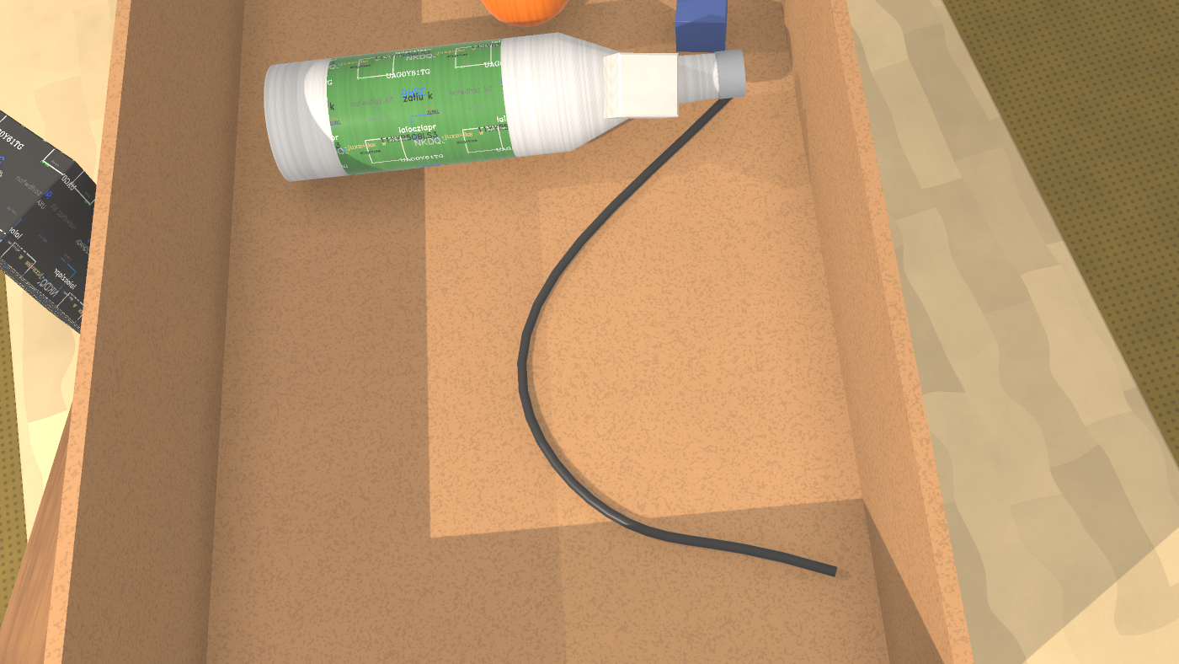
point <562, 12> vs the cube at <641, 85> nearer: The cube at <641, 85>
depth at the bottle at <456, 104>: 76 centimetres
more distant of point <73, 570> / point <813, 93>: Point <813, 93>
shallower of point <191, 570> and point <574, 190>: Point <191, 570>
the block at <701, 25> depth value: 82 centimetres
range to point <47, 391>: 79 centimetres
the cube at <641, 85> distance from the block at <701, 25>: 11 centimetres
